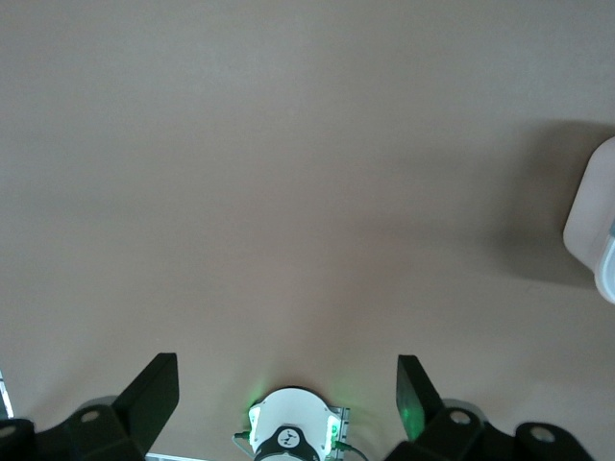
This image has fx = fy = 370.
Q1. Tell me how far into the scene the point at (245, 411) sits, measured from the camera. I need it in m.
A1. I'd say 0.78 m.

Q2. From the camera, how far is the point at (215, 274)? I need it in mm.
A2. Approximately 674 mm.

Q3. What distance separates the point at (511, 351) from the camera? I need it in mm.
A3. I'd estimate 680 mm.

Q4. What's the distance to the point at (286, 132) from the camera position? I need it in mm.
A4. 581 mm, roughly.

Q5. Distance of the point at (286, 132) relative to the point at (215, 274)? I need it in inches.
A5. 11 in

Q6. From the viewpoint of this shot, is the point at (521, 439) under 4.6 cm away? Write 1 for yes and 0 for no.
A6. 0

